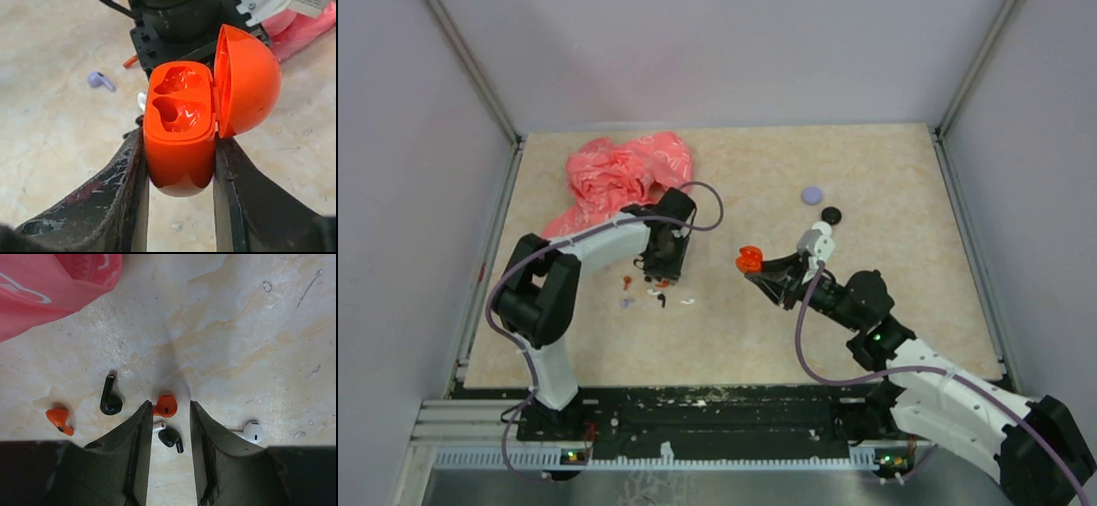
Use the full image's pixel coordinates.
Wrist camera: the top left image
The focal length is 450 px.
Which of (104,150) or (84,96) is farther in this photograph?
(84,96)

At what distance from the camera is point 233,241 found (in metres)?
0.087

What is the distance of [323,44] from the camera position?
0.472m

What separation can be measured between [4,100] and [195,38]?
25.2 centimetres

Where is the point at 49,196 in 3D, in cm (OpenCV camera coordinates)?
(-10.2, 6.0, 40.1)

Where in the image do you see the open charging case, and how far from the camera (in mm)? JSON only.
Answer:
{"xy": [180, 117], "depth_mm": 132}

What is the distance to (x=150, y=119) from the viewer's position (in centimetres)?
12.8

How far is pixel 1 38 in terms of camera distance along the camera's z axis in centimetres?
55.1

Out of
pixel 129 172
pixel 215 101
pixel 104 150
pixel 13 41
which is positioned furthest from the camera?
pixel 13 41

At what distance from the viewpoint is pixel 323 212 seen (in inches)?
13.96

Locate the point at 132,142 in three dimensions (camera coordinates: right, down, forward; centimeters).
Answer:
(-1.0, 0.5, 13.4)

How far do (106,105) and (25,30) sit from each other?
0.179 m

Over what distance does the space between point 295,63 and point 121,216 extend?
0.406 meters

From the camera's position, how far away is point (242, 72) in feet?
0.382

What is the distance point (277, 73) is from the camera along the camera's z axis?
0.125 meters

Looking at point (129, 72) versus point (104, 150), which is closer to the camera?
point (104, 150)

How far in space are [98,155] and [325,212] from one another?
204 mm

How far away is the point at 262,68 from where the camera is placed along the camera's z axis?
0.120 metres
